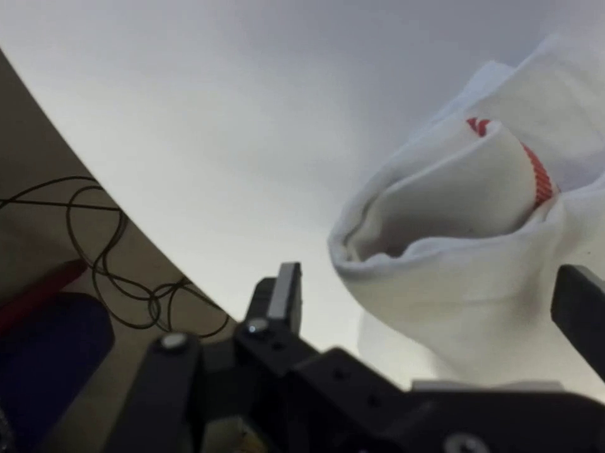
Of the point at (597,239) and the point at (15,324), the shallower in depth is the point at (597,239).
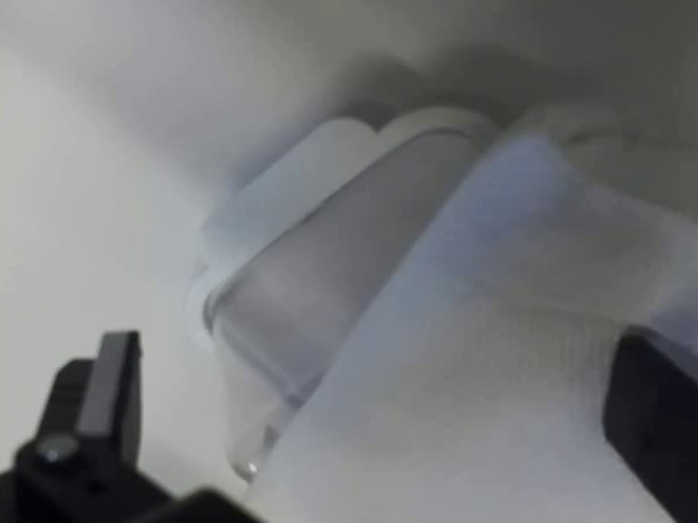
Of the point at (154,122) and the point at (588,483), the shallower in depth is the point at (588,483).
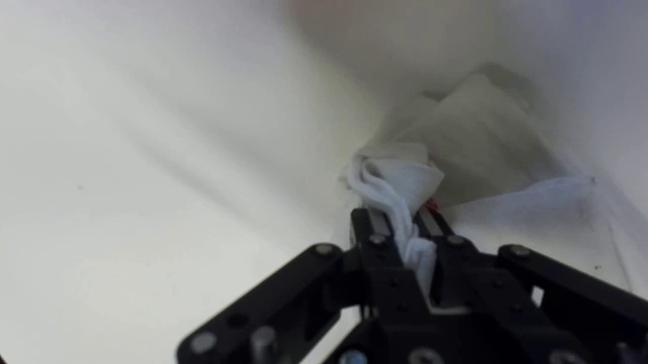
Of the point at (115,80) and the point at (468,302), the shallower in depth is the point at (468,302).
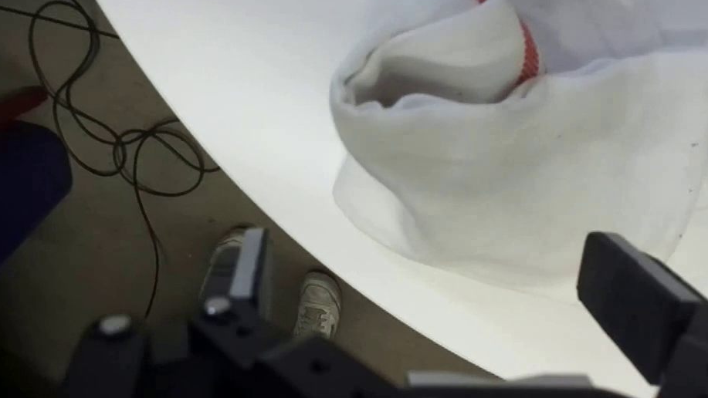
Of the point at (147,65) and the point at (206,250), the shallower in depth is the point at (147,65).
